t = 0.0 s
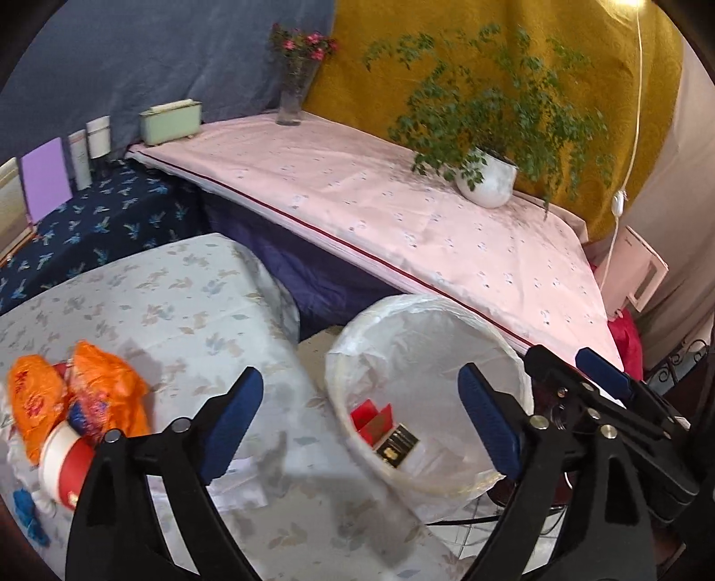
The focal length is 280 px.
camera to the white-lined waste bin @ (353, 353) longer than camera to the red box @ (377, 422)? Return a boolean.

false

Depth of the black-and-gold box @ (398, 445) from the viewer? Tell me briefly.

The black-and-gold box @ (398, 445) sits about 0.43 m away.

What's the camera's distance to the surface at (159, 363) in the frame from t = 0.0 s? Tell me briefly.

Roughly 0.22 m.

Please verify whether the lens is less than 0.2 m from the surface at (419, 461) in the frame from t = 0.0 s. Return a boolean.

false

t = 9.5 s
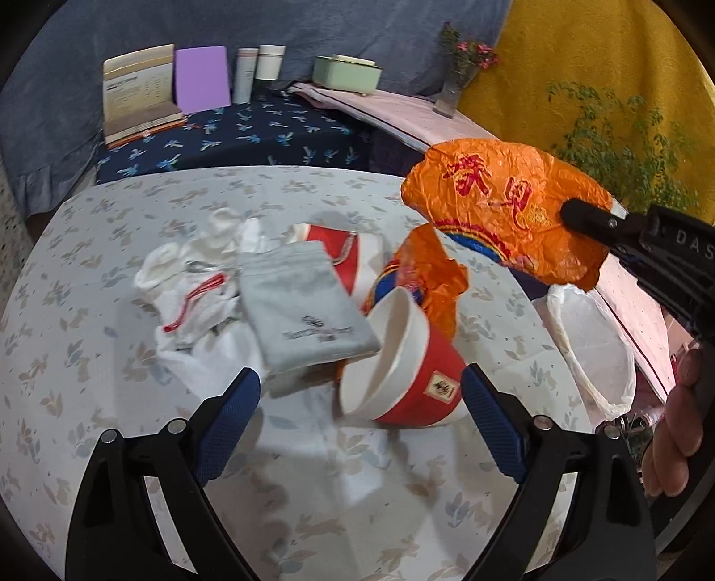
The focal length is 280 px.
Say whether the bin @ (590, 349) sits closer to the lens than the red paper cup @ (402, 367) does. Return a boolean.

false

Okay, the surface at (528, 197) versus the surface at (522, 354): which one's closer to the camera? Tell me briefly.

Closer: the surface at (528, 197)

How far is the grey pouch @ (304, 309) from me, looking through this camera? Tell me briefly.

0.17 m.

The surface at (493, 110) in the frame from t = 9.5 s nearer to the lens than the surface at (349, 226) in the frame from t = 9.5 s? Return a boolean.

false

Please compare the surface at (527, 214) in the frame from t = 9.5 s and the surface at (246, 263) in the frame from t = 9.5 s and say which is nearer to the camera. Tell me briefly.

The surface at (527, 214) in the frame from t = 9.5 s is closest.

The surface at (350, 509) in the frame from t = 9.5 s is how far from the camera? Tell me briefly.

I'd estimate 0.13 m.

